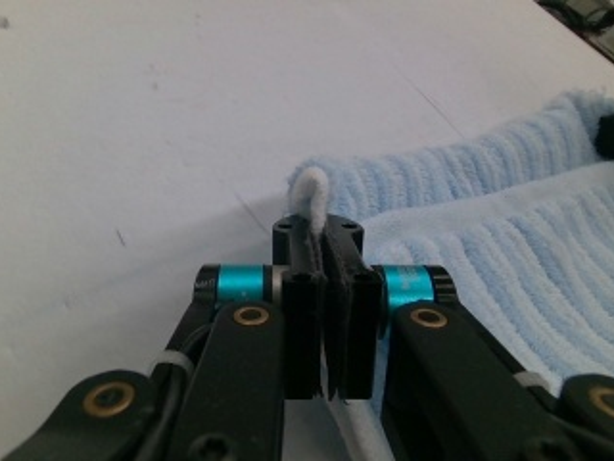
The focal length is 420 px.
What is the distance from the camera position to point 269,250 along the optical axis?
0.444 ft

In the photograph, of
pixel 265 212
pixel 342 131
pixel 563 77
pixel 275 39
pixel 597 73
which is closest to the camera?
pixel 265 212

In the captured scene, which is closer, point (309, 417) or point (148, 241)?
point (309, 417)

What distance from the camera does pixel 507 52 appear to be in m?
0.35

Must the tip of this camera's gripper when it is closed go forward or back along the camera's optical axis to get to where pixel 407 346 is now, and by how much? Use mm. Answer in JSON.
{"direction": "back", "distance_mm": 46}

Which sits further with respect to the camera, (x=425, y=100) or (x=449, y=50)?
(x=449, y=50)

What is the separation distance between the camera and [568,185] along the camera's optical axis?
0.723 feet

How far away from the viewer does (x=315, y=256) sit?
92 millimetres

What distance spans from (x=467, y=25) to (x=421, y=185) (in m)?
0.24

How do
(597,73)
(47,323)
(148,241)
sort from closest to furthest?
(47,323) < (148,241) < (597,73)

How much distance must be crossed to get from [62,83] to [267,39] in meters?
0.11

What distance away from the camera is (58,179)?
11.9 cm

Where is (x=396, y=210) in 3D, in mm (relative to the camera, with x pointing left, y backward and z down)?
(-35, -171, -8)

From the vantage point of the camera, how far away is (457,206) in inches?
7.31

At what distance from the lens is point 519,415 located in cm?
5.4

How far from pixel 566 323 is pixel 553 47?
33.9cm

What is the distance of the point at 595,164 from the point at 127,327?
0.819 ft

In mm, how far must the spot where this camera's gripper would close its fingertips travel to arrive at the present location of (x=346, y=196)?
54

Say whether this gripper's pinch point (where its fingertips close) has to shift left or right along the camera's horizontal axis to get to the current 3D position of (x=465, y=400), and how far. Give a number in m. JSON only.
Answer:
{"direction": "right", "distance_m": 0.020}

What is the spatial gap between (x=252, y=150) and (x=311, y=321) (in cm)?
9.6

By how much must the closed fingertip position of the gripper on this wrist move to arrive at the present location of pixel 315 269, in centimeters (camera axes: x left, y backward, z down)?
(-0.2, 2.8, 0.1)

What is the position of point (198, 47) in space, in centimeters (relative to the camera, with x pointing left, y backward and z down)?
(4.9, -18.5, -8.3)

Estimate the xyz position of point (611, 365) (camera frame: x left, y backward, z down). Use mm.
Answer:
(-112, -163, 50)

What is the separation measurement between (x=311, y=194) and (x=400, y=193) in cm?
6.1

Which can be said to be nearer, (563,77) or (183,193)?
(183,193)

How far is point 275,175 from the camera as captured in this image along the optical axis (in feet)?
0.52

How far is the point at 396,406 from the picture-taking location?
0.08 m
